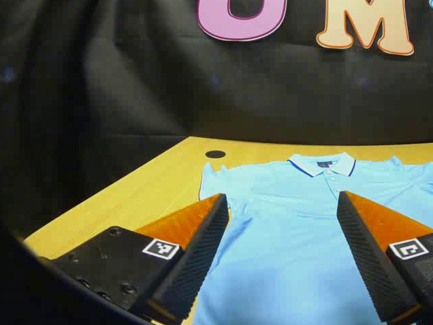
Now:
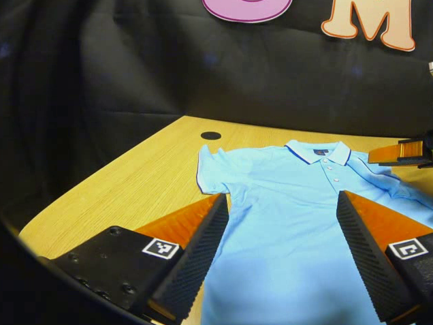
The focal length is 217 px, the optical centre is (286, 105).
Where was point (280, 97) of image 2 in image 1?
[282, 111]
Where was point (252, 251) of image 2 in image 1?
[251, 261]
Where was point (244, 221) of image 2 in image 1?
[244, 233]
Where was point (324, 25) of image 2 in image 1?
[319, 37]
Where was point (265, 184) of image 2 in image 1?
[268, 198]
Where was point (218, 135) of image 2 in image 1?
[222, 154]
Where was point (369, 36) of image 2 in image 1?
[366, 44]
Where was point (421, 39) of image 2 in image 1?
[419, 42]
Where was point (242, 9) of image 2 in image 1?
[237, 28]
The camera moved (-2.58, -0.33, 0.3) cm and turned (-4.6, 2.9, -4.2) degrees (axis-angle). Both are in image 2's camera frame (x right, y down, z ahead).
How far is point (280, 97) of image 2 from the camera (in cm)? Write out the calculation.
Same point in image 1: (282, 111)
Lens distortion: small
With the camera's turn undone = (282, 111) rotated by (4.6, -2.9, 4.2) degrees = (271, 93)
Disparity in x = 271 - 280 = -9 px, too small to triangulate
Estimated depth: about 62.6 cm
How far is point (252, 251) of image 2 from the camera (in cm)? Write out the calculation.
Same point in image 1: (251, 261)
Lens distortion: too large to triangulate
Estimated depth: about 18.8 cm
